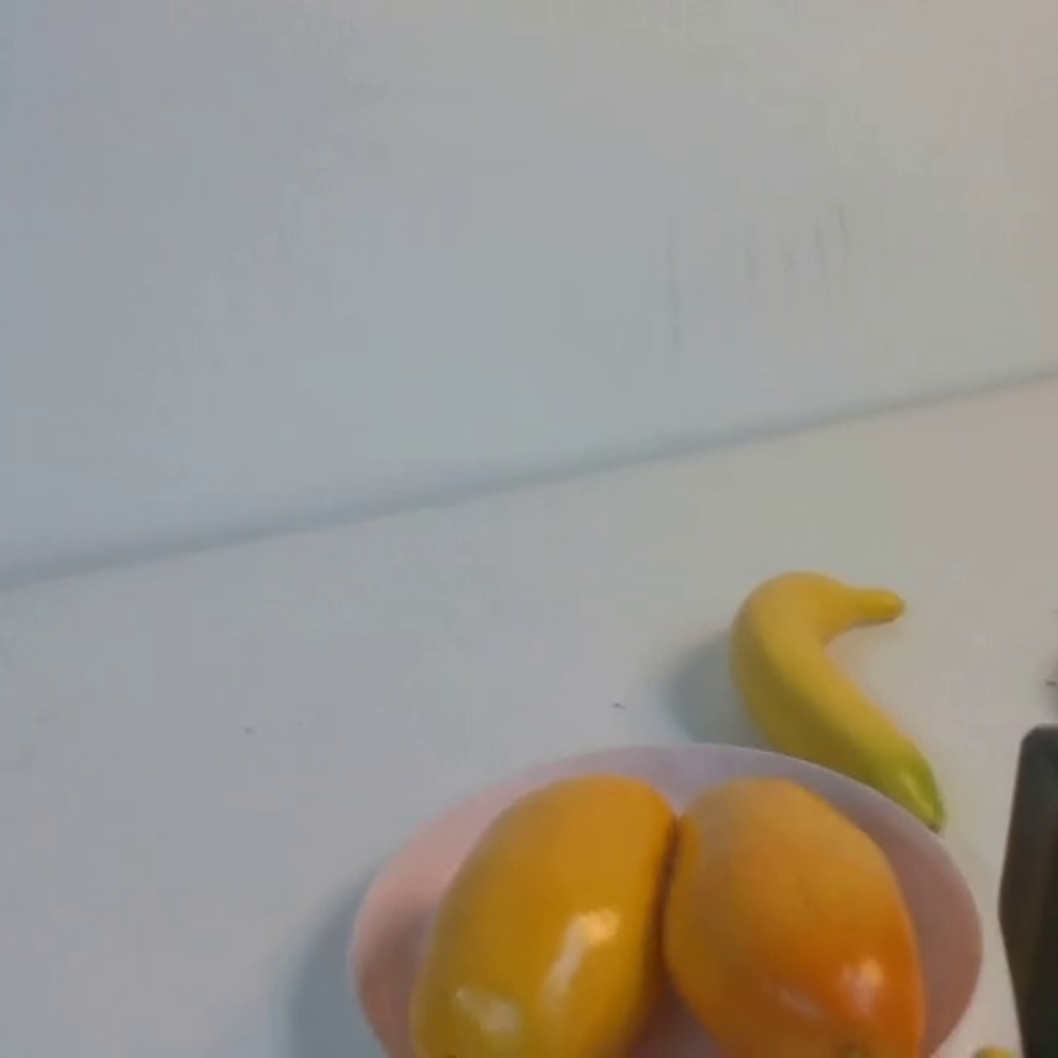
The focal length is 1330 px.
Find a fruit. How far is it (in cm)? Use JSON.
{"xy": [787, 926], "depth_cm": 33.1}
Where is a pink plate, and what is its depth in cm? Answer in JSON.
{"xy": [397, 909], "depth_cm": 42.5}
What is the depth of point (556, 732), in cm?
53.8
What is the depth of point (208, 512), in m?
0.758
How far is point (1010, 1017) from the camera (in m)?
0.373
